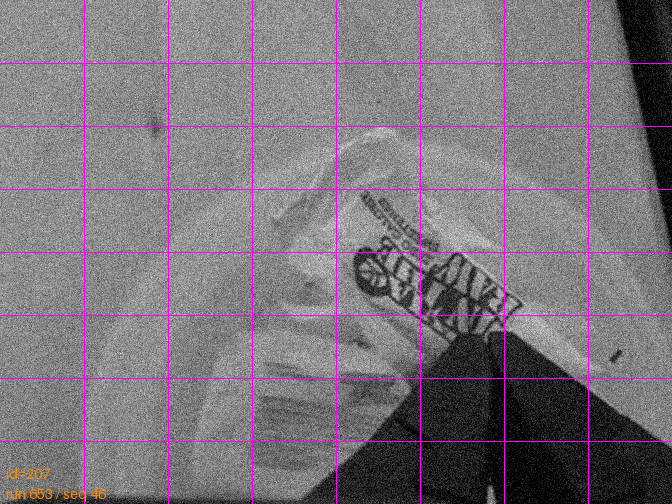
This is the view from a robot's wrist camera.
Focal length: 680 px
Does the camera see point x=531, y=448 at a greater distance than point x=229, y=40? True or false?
false
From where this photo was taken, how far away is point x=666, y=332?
19.3 centimetres from the camera.
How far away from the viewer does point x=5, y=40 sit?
Close to 17.2 centimetres.
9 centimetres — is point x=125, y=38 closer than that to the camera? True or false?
false
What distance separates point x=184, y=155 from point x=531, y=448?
roughly 12.7 centimetres
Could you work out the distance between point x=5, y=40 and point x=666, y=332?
Somewhere around 19.6 centimetres.
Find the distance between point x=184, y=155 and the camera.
Looks like 17.5 centimetres.
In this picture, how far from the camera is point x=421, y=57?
It's 19.4 centimetres away.
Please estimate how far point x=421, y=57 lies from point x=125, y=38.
Around 8.0 centimetres, point to point.
